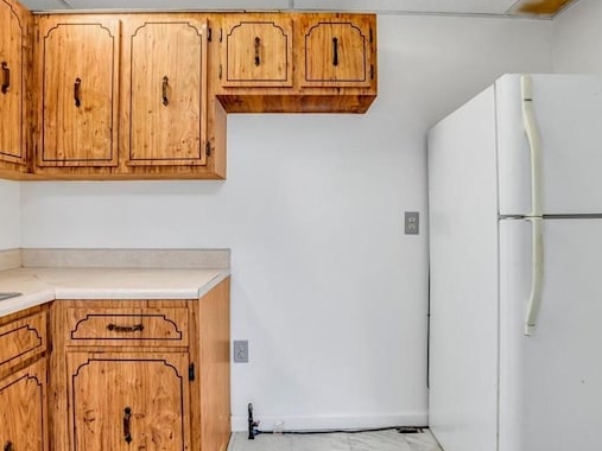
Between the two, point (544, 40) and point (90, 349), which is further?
point (544, 40)

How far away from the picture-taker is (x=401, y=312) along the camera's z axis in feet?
7.55

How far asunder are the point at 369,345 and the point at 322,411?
0.42 meters

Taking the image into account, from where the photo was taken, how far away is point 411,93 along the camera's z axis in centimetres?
232

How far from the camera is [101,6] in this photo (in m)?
2.21

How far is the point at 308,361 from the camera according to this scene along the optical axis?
229 centimetres

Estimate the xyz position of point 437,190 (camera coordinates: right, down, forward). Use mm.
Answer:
(663, -169, 2122)

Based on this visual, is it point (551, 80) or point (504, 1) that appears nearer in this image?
point (551, 80)

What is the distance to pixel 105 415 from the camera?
159cm

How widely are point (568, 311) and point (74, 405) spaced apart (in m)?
1.75

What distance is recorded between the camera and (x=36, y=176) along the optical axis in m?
2.05

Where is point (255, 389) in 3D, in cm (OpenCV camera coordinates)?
(-24, 86, 228)

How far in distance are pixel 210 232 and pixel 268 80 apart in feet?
2.69

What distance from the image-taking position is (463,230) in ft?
5.86

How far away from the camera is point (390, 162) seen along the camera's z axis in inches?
90.7

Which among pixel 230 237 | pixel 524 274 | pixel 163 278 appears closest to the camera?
pixel 524 274

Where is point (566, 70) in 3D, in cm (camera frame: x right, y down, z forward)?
(136, -79, 225)

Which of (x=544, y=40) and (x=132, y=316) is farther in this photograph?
(x=544, y=40)

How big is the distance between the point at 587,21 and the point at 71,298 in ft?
8.47

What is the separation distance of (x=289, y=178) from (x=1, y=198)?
1425 millimetres

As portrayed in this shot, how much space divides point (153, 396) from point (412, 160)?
164 centimetres

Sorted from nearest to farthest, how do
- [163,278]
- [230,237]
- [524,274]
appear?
[524,274]
[163,278]
[230,237]

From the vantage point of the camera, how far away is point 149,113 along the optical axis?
76.1 inches
